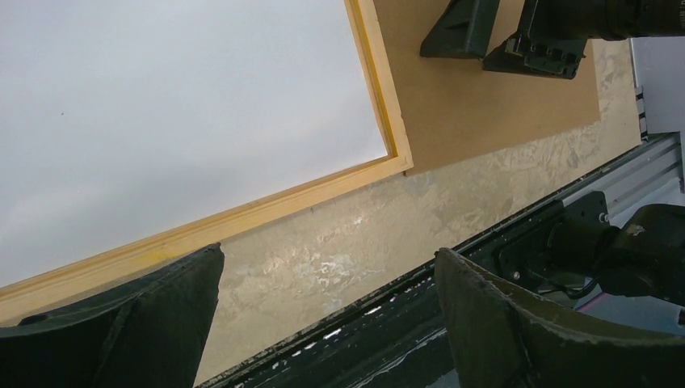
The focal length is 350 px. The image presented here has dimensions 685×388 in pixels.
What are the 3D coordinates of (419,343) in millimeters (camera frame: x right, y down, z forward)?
(75, 153, 360)

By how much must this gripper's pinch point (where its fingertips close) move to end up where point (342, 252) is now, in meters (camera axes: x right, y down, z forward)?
(0.003, 0.026, 0.170)

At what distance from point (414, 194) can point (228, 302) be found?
0.646 feet

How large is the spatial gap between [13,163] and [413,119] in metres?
0.307

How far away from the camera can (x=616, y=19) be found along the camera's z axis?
8.40 inches

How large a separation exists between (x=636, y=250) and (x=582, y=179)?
159mm

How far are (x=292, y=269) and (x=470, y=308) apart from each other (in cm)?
21.5

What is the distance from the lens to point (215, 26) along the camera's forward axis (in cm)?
26.2

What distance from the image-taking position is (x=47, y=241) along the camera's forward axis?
0.755 feet

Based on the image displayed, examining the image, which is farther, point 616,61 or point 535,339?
point 616,61

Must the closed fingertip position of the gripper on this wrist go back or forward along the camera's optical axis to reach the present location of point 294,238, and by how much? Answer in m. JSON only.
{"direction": "forward", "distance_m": 0.151}

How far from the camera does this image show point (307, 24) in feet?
0.951

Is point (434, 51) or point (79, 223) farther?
point (434, 51)

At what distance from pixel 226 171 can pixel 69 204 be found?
0.105m

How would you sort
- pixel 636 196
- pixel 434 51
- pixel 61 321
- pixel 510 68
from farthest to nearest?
pixel 636 196 → pixel 510 68 → pixel 434 51 → pixel 61 321

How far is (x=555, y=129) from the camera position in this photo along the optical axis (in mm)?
419

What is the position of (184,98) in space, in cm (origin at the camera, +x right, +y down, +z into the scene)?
(-12.2, -7.4, 25.7)

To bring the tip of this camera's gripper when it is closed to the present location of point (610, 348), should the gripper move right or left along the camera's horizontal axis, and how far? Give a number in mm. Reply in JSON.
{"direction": "right", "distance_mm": 47}

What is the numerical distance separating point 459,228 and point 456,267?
0.266 metres

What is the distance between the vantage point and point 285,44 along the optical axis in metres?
0.284

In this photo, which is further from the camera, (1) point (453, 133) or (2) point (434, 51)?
(1) point (453, 133)

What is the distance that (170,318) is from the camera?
10.1cm

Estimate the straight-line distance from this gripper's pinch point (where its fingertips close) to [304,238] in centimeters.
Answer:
15.8

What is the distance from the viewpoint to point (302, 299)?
0.306m

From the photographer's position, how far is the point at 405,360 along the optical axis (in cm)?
35.5

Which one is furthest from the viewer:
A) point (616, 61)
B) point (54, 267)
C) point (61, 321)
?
point (616, 61)

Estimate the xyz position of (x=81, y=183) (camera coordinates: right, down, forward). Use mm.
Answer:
(-182, -9, 235)
